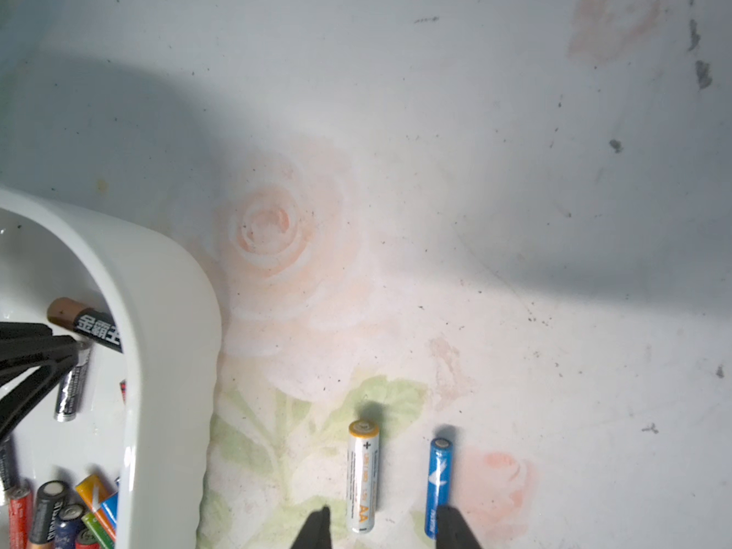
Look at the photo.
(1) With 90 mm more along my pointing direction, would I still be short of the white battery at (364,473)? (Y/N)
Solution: N
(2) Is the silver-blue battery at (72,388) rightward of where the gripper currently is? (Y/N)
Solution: N
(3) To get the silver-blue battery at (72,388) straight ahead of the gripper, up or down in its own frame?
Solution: down
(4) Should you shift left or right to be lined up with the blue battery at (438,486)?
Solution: right
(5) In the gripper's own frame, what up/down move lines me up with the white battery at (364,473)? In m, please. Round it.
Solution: 0.05 m down
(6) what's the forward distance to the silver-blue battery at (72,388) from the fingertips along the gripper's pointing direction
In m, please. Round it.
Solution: 0.10 m
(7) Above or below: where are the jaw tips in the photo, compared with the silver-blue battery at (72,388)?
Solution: below
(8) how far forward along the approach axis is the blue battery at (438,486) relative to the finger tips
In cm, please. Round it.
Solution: 5 cm
